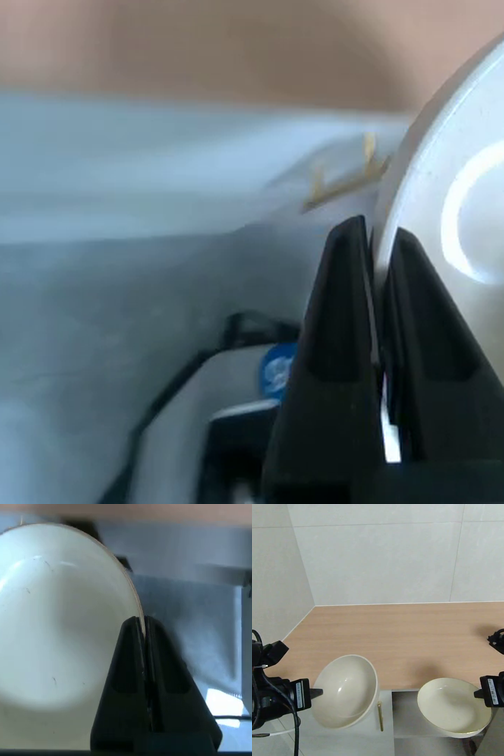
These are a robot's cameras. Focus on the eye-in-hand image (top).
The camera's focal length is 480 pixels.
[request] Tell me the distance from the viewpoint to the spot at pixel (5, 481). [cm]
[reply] Around 83.5 cm.
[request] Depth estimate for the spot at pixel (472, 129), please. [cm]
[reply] Around 16.0 cm.
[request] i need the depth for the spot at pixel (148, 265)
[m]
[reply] Around 0.890 m.
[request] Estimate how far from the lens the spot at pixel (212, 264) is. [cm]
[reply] Around 92.6 cm.
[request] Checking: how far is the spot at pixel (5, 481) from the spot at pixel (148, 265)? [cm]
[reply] Around 40.5 cm.
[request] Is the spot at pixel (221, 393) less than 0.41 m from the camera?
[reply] Nope.
